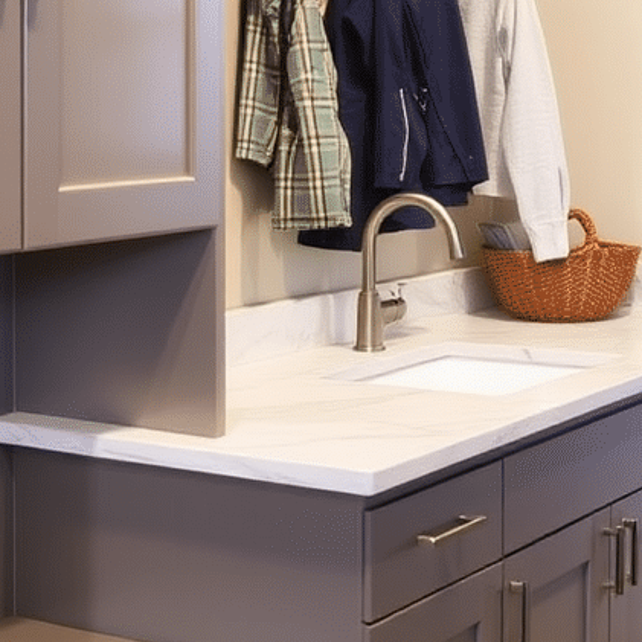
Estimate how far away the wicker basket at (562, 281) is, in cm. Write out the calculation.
Edges: (480, 254), (640, 254)
Actual size ≈ 32.3 cm
Apparent size = 640 - 480 = 160 px
Focal length ≈ 1820 px
Distance = focal length × actual size / apparent size = 1820 × 32.3 / 160 = 367.4 cm
